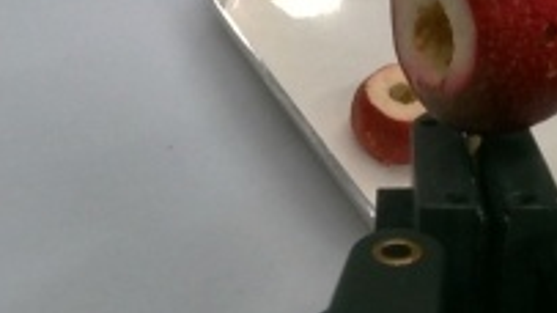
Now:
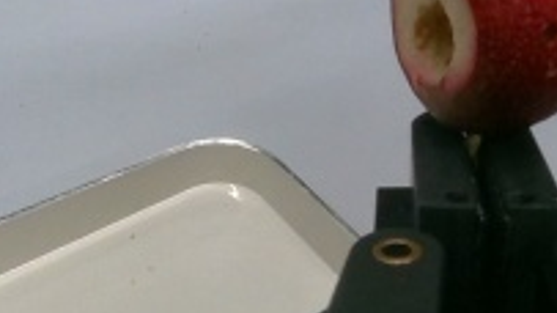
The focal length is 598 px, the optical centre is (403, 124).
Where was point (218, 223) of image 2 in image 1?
out of view
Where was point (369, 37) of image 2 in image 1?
out of view
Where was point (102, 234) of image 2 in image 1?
out of view
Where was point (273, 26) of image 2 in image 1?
out of view
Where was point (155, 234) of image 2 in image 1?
out of view
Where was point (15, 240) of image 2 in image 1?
out of view
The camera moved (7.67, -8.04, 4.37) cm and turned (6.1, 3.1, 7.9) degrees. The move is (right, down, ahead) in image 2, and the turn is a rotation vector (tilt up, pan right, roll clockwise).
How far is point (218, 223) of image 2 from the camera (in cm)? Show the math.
Match in image 1: out of view, so can't triangulate
Estimated depth ~ 23.5 cm
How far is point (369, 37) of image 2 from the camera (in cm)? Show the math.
Match in image 1: out of view, so can't triangulate
Estimated depth ~ 36.6 cm
